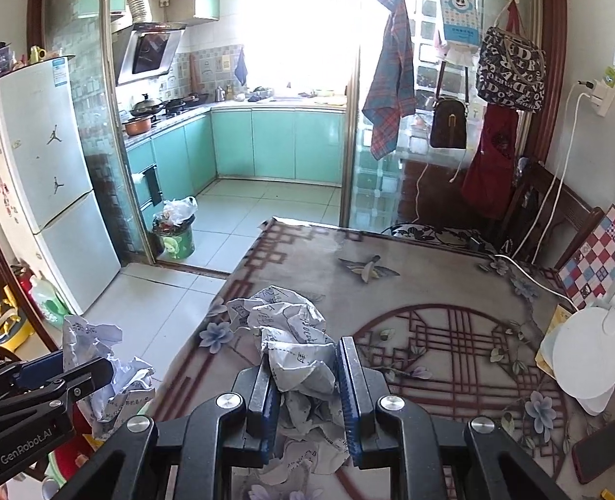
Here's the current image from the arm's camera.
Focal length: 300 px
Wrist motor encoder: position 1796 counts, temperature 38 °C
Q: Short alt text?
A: Gripper holding crumpled printed paper
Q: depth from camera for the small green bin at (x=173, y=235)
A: 1.7 m.
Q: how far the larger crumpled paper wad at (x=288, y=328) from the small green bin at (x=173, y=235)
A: 1.8 m.
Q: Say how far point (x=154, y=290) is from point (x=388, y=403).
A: 1.8 m.
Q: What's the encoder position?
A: The encoder position is 1796 counts.
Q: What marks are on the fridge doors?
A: Dark jumping-figure logos
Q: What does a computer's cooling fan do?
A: It moves air over hot parts to keep them from overheating.
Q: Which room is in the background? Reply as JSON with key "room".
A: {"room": "kitchen"}
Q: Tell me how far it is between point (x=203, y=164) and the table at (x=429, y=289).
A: 2.5 m.
